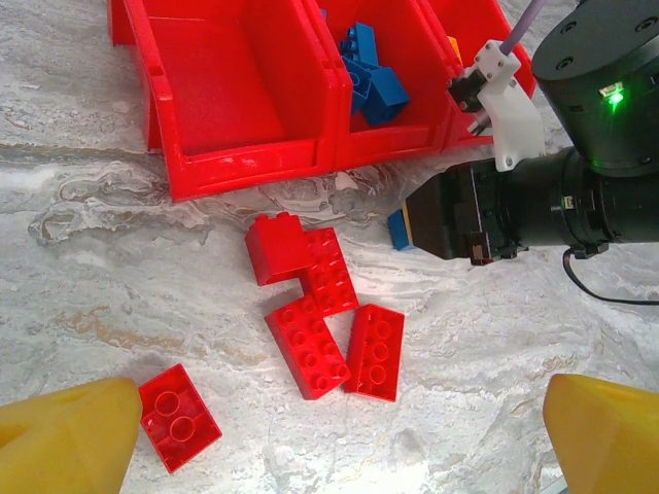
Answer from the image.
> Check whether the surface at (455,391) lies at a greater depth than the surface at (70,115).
yes
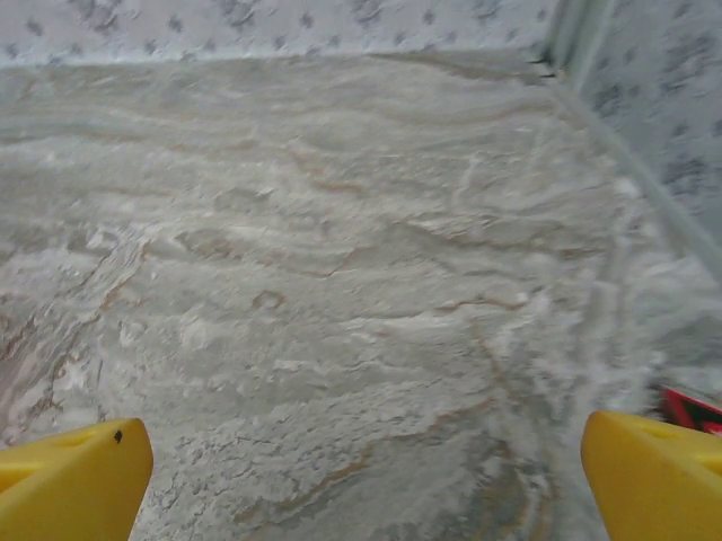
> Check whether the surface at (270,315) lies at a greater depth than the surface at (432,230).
no
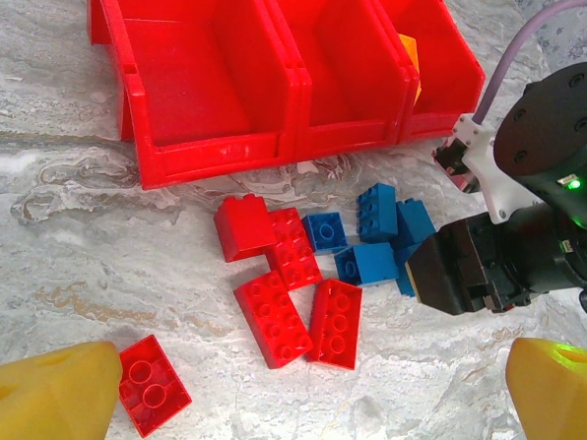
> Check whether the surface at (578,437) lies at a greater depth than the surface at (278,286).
no
